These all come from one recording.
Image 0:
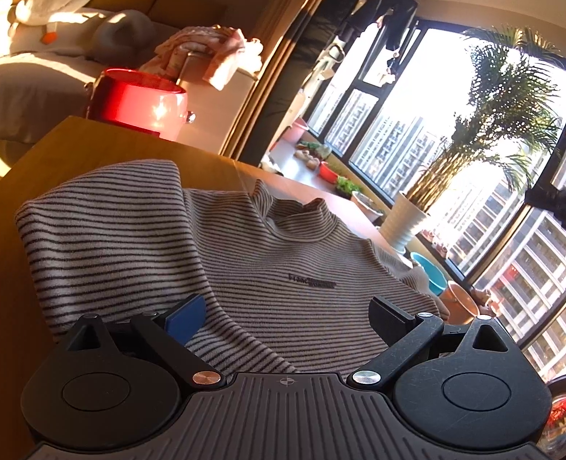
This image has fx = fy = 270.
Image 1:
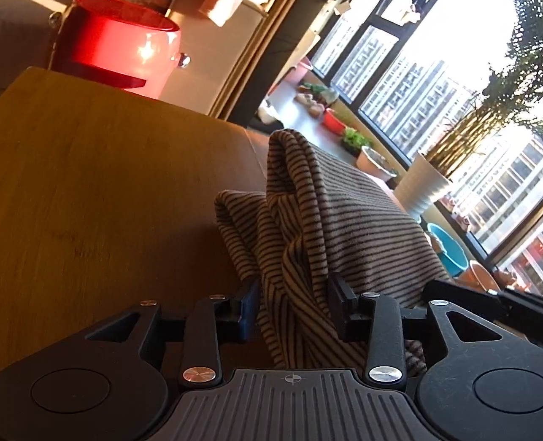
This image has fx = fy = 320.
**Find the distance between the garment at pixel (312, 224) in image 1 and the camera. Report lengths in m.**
Looks like 0.15 metres.

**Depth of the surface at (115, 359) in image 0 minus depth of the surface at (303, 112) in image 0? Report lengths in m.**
-3.93 metres, approximately.

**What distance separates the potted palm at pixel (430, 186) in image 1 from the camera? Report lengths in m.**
1.75 metres or so.

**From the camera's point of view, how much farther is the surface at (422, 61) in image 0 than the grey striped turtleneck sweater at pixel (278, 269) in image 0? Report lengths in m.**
Roughly 2.03 metres.

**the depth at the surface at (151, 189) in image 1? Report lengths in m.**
Maybe 0.21 metres.

